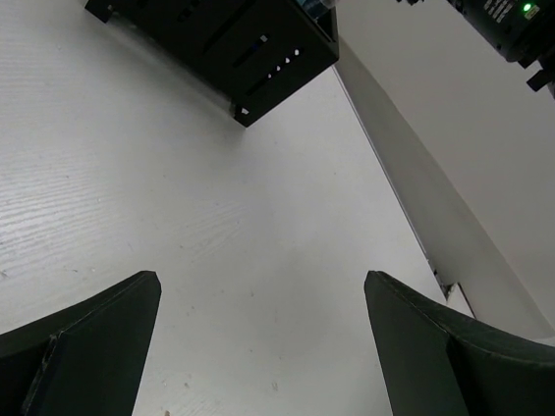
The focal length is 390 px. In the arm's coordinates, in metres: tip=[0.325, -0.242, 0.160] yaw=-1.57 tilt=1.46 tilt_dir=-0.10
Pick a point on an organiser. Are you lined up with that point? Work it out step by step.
Organiser: pixel (224, 39)
Going straight down, the gripper lands at: (100, 348)
Error right in the image ≈ 0.020 m
Error up in the image ≈ 0.265 m
Image right, in the arm's axes = (cos(yaw), sin(yaw)) = (cos(-1.57), sin(-1.57)) = (0.001, -1.000)
Image up, in the arm's axes = (-sin(yaw), cos(yaw)) = (1.000, 0.001)
Move = error right × image right + error up × image up = 0.020 × (0.001, -1.000) + 0.265 × (1.000, 0.001) = (0.265, -0.020) m
Target = tip + move = (0.325, -0.242) + (0.265, -0.020) = (0.590, -0.262) m
Distance to move = √(0.265² + (-0.020)²) = 0.266 m
Lined up (within 0.02 m)? 0.266 ≥ 0.02, so no
